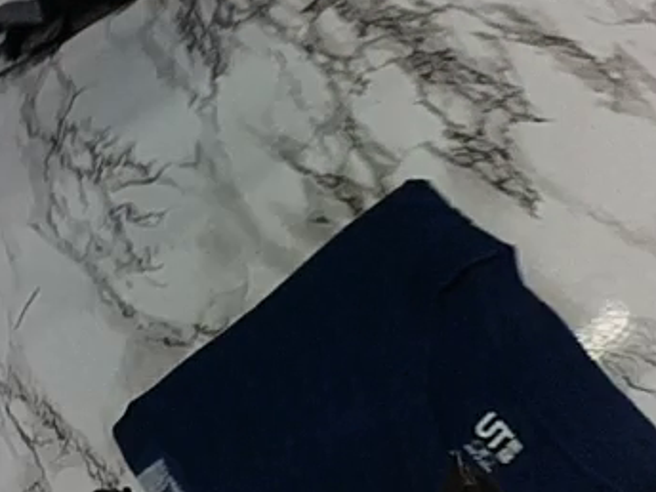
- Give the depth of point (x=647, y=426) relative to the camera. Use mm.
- 275 mm.
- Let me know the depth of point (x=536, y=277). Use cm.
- 32.5 cm.
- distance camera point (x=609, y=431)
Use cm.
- 27.3 cm.
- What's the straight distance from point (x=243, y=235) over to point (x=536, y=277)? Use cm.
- 15.8 cm.
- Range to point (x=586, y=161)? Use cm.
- 34.0 cm.
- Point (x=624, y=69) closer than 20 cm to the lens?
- No.
